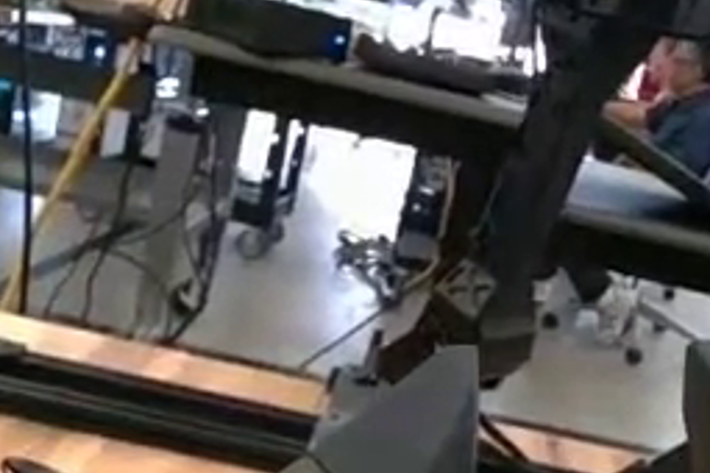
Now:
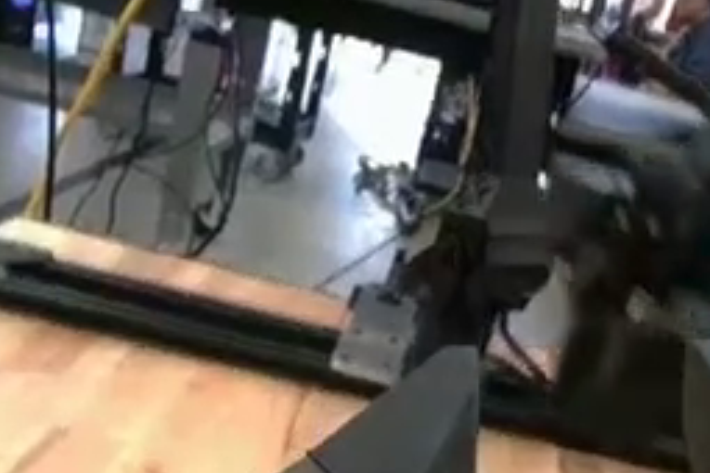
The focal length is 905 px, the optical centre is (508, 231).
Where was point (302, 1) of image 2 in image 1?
[277, 90]
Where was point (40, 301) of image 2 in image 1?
[12, 397]
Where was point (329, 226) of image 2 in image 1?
[310, 302]
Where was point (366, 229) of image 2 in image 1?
[346, 305]
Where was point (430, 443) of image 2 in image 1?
on the gripper
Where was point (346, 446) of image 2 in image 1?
on the gripper
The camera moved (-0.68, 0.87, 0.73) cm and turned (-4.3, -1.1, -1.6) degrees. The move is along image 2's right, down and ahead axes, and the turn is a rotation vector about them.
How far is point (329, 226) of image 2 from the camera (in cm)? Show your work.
Match in image 1: (310, 302)
Lens distortion: small
With the camera's turn undone = (310, 302) rotated by (4.3, 1.1, 1.6) degrees = (328, 229)
Parallax in y = 229 - 226 = 3 px, too small to triangulate
Depth by eye: about 326.3 cm
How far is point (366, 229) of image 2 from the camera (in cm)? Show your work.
Match in image 1: (346, 305)
Lens distortion: small
With the camera's turn undone = (346, 305) rotated by (4.3, 1.1, 1.6) degrees = (363, 233)
Parallax in y = 233 - 229 = 4 px, too small to triangulate
Depth by eye: about 334.1 cm
